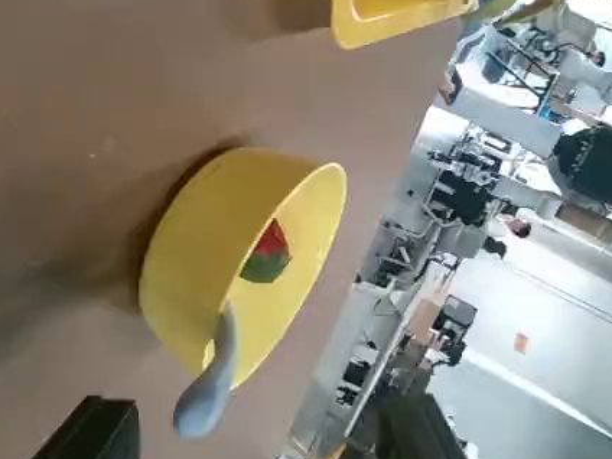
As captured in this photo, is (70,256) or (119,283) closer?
(70,256)

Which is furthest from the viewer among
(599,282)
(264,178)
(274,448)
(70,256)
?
(599,282)

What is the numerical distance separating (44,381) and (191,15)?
0.488 feet

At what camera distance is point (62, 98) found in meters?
0.156

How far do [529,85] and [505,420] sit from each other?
11.700 feet

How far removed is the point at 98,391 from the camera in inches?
10.16

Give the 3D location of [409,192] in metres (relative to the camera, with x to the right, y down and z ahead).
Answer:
(1.067, -0.381, 5.811)

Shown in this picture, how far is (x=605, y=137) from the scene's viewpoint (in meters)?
1.911

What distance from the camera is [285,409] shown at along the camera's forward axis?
0.730m

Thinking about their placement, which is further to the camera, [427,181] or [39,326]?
[427,181]

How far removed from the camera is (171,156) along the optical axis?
0.217 meters

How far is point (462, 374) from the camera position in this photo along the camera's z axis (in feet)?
21.413

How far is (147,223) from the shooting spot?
22.7cm

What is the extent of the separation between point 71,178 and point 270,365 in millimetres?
398

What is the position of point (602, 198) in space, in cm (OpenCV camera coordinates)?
(103.9, -10.9, 196.0)

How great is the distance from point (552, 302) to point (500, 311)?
2.030ft

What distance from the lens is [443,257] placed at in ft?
20.120

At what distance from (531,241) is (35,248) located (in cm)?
737.4

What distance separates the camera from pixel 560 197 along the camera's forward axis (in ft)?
6.883

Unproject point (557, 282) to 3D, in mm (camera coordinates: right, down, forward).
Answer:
(3036, 637, 6749)

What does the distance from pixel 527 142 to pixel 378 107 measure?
72.70 inches

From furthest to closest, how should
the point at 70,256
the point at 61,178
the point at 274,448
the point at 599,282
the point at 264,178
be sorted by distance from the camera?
the point at 599,282, the point at 274,448, the point at 264,178, the point at 70,256, the point at 61,178

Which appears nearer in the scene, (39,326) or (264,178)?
(39,326)
